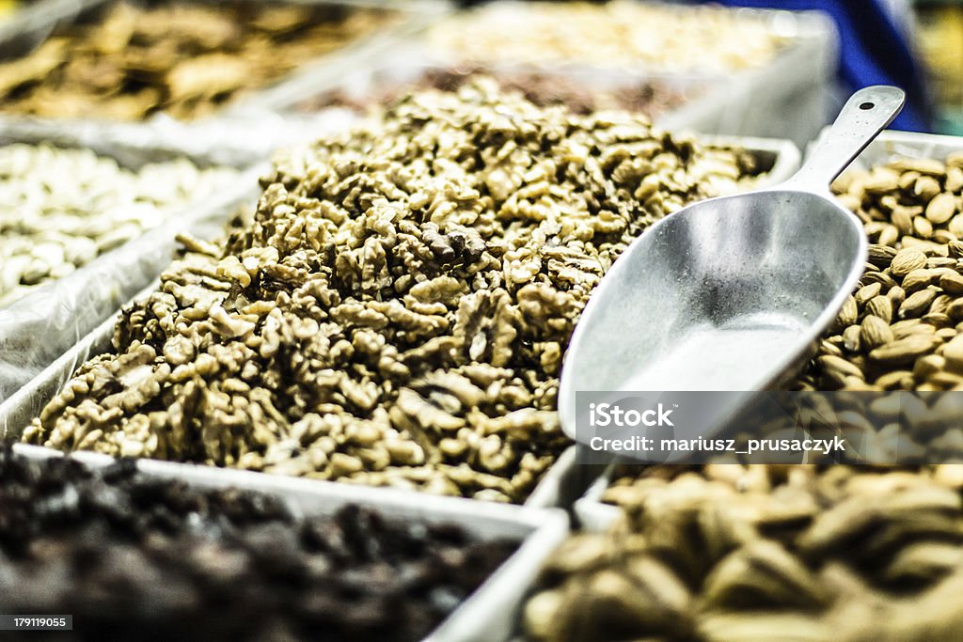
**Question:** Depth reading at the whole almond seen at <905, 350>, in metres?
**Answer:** 0.543m.

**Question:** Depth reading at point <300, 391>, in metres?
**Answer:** 0.565m.

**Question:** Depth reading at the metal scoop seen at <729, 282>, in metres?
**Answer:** 0.609m.

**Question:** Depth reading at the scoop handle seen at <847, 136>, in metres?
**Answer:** 0.623m.

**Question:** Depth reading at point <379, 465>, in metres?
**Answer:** 0.536m.

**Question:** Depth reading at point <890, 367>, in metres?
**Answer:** 0.546m.

